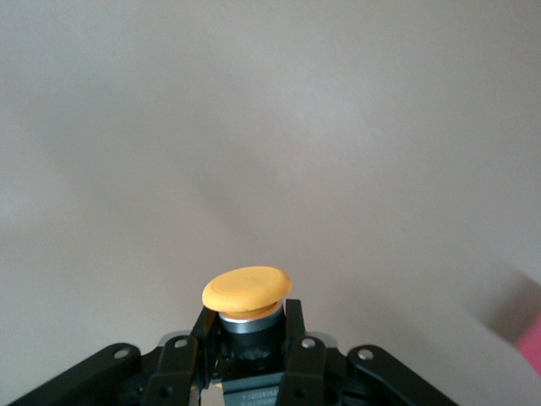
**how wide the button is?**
roughly 34 millimetres

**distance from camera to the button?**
roughly 128 millimetres

